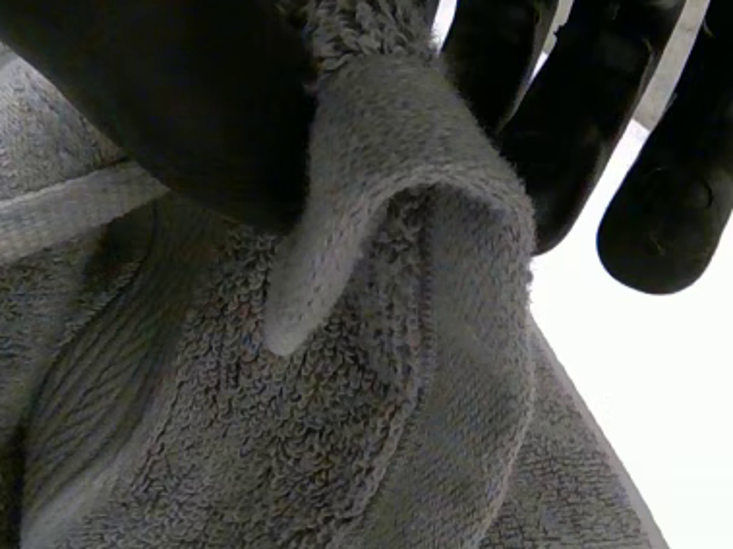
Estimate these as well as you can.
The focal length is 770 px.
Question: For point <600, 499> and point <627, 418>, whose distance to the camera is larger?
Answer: point <627, 418>

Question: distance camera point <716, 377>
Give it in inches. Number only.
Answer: 17

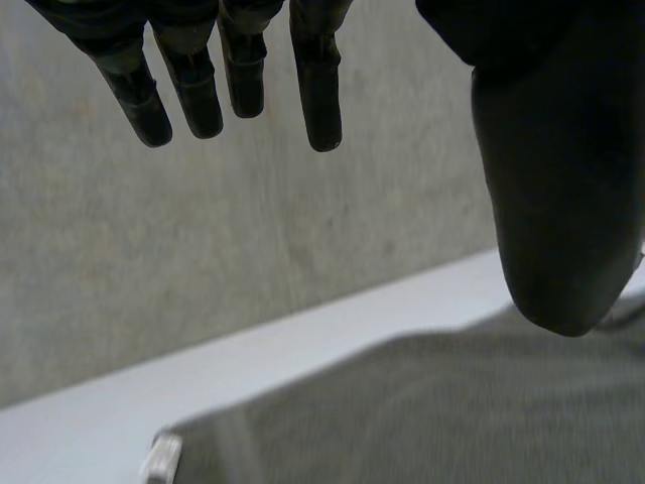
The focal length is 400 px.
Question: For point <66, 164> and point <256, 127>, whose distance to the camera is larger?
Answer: point <256, 127>

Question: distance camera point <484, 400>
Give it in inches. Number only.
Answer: 14

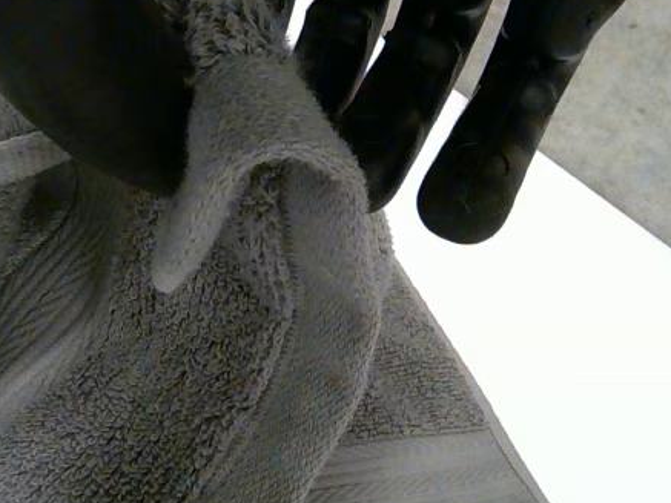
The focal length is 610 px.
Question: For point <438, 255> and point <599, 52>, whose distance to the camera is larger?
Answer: point <599, 52>

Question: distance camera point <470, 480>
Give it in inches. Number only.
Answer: 9

